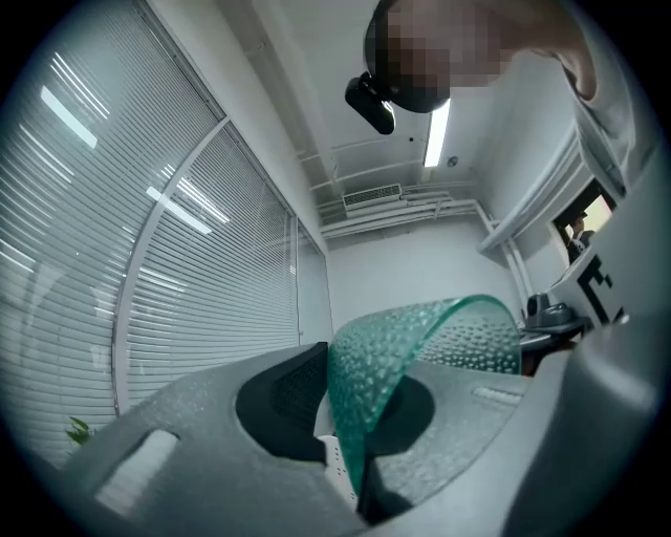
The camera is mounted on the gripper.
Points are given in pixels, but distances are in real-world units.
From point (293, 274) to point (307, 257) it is 0.49 metres.
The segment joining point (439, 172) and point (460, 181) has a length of 0.48 metres.
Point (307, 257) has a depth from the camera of 1.81 metres.
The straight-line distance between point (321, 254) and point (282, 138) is 1.69 metres.
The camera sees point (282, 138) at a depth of 1.57 metres.
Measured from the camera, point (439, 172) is 2.16 metres away.
